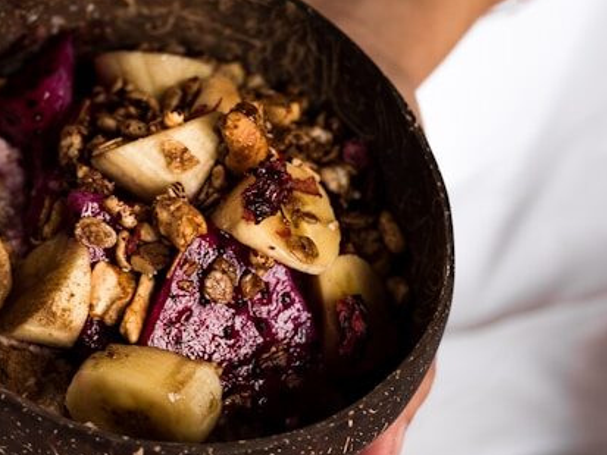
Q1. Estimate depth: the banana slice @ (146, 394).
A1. The banana slice @ (146, 394) sits about 16.0 inches away.

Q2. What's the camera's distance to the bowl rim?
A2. About 15.5 inches from the camera.

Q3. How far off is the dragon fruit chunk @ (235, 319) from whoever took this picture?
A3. The dragon fruit chunk @ (235, 319) sits about 16.9 inches away.

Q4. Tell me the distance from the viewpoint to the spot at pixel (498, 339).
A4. The camera is 22.1 inches from the spot at pixel (498, 339).

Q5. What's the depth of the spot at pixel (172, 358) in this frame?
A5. It's about 16.4 inches away.

